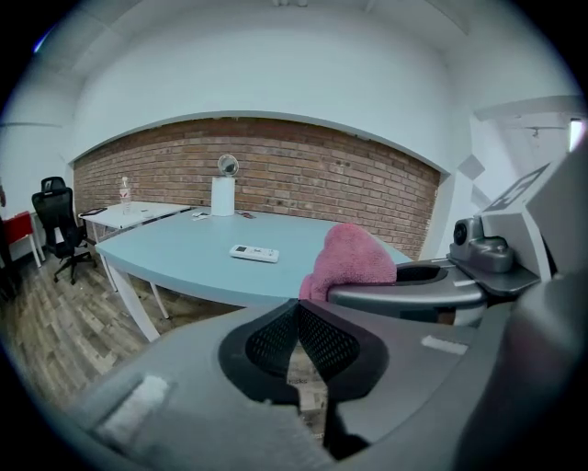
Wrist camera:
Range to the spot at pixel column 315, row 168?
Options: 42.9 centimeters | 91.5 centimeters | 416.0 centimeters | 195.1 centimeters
91.5 centimeters
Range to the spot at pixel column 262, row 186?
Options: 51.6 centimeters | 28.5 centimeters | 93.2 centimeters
93.2 centimeters
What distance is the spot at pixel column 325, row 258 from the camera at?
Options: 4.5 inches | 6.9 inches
4.5 inches
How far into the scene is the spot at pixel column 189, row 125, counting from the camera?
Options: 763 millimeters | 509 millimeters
763 millimeters
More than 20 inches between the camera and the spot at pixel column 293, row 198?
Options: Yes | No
Yes
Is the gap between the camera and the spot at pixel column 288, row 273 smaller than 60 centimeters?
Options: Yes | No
Yes
